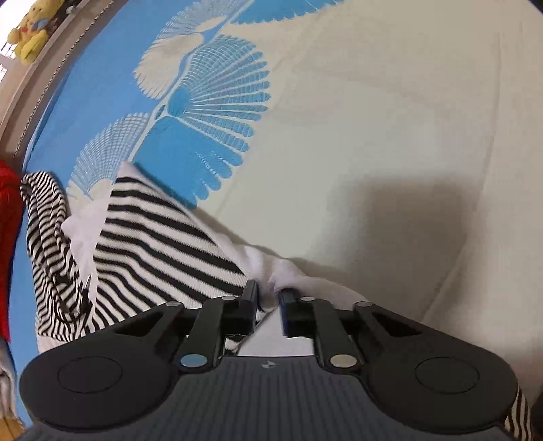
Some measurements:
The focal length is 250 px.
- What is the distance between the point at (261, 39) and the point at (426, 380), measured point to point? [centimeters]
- Roughly 31.1 cm in a straight line.
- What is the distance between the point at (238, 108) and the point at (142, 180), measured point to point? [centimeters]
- Roughly 11.7 cm in a straight line.
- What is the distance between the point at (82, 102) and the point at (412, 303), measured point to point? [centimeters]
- Roughly 63.0 cm in a straight line.
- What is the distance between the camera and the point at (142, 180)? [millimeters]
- Depth: 229 mm.
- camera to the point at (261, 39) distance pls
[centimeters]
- 22.6 cm.
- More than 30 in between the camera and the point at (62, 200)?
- nope
